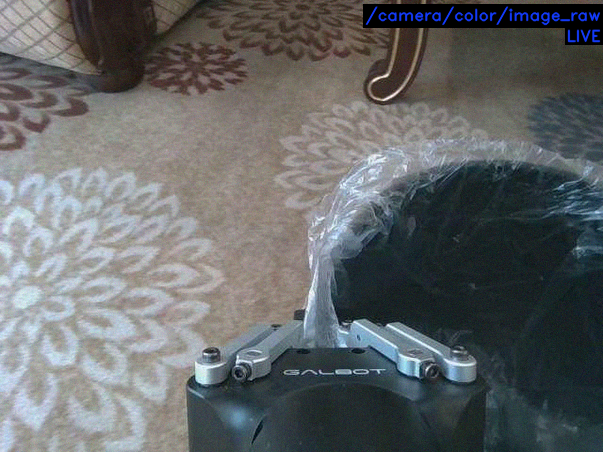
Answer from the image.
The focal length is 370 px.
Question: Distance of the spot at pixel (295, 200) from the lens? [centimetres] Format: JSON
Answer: {"answer_cm": 57.4}

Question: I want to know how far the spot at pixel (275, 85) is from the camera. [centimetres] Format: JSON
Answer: {"answer_cm": 76.0}

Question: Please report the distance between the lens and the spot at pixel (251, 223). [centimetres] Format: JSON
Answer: {"answer_cm": 53.8}

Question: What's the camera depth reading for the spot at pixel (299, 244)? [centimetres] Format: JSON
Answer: {"answer_cm": 52.3}

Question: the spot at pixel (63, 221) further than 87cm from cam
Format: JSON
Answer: {"answer": false}

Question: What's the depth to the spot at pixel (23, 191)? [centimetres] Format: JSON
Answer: {"answer_cm": 53.5}

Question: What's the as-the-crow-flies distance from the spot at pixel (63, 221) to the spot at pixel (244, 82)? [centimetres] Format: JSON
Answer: {"answer_cm": 43.9}

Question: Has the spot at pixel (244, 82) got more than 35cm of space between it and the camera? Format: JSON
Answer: {"answer": true}

